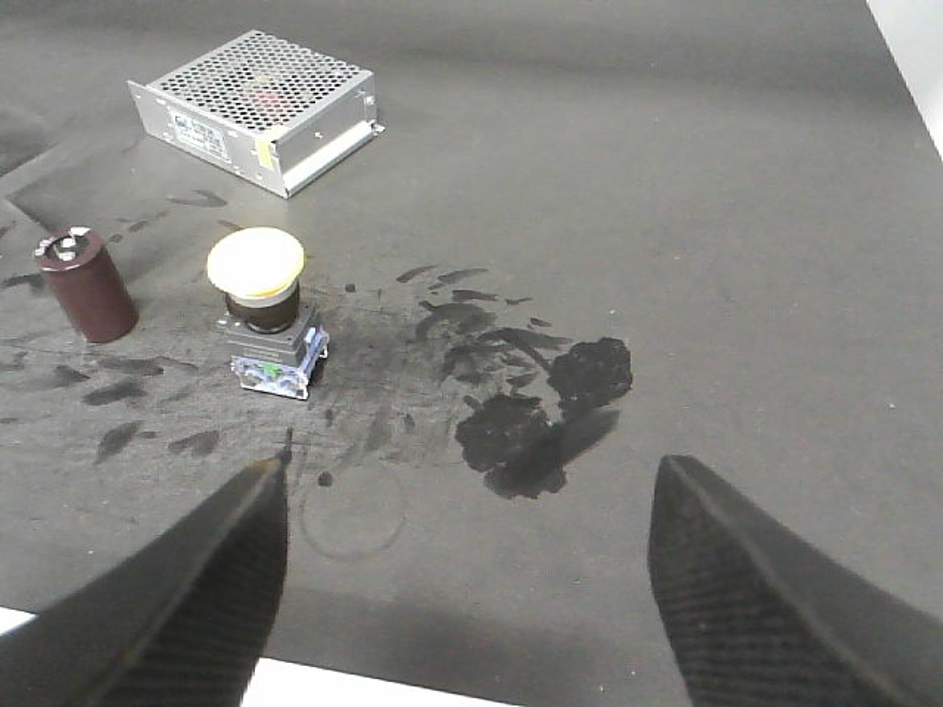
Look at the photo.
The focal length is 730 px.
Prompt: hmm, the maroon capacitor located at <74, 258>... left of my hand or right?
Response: left

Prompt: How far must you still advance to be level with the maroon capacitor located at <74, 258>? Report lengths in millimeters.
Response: 224

